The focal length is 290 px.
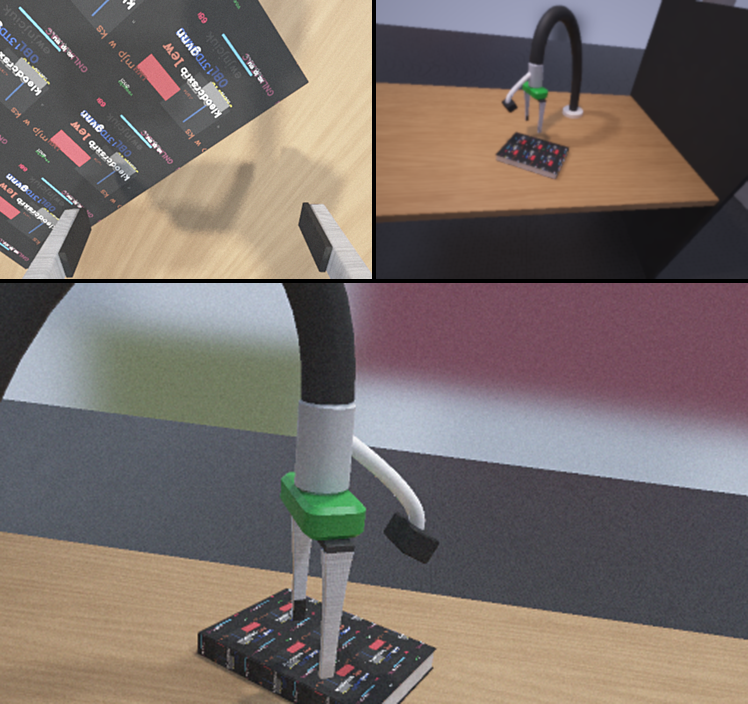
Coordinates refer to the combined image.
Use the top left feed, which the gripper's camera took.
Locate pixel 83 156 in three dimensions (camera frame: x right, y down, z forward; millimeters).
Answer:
(-52, 9, 150)

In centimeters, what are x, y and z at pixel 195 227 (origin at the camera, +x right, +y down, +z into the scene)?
(0.6, 6.0, 19.9)

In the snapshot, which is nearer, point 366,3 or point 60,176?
point 366,3

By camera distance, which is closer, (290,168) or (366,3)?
(366,3)

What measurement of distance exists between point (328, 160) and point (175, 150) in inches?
3.69

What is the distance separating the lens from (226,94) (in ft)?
0.432

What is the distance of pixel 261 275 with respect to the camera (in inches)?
8.54

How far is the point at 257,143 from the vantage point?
0.168 meters

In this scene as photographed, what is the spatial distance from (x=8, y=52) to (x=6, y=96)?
0.021 meters

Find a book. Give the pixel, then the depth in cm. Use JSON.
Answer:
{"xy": [93, 103], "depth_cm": 13.7}

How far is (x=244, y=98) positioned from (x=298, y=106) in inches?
1.67

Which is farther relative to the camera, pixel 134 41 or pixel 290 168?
pixel 290 168

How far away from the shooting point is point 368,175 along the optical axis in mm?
174

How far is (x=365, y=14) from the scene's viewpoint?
13.6 centimetres

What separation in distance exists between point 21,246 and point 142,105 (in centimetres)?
12.3

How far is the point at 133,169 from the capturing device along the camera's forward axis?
0.499ft

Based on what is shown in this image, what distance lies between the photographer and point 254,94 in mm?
131

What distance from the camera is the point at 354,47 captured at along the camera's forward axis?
142mm
